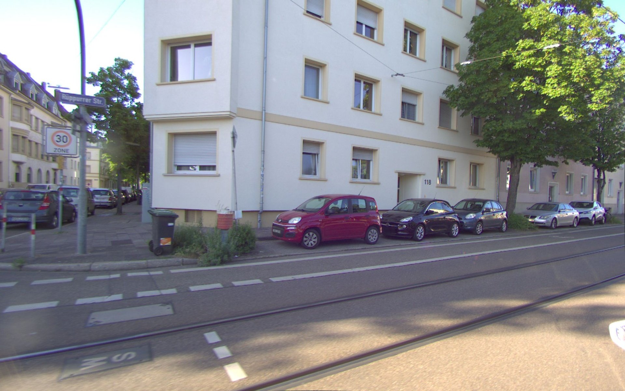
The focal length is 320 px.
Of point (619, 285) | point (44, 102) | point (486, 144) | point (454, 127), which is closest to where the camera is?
point (619, 285)

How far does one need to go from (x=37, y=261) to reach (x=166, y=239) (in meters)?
2.22

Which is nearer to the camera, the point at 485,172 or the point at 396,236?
the point at 396,236

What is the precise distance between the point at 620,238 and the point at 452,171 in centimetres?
797

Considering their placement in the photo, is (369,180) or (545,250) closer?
(545,250)

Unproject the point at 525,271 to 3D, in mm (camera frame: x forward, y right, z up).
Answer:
(6510, 4271, -1437)

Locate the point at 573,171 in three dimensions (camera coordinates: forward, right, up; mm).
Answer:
(29413, 23757, 2298)

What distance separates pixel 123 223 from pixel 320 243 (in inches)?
313

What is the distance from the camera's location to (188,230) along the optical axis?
326 inches

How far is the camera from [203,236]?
7903mm

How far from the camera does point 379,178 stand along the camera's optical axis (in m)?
15.4

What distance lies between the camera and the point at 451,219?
1284cm

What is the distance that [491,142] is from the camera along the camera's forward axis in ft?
54.5

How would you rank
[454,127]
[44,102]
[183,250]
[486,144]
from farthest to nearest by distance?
[44,102]
[454,127]
[486,144]
[183,250]

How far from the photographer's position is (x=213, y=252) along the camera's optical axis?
23.2 feet

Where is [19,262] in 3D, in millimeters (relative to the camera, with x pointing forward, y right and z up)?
(5831, -5379, -1129)

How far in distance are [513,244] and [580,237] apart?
4.40 metres

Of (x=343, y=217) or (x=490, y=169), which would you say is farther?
(x=490, y=169)

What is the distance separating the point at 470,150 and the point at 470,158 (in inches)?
18.4

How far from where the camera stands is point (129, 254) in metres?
6.78

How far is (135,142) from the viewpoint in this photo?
31798mm

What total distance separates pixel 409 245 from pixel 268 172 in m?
5.67

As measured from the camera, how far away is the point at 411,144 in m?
16.6
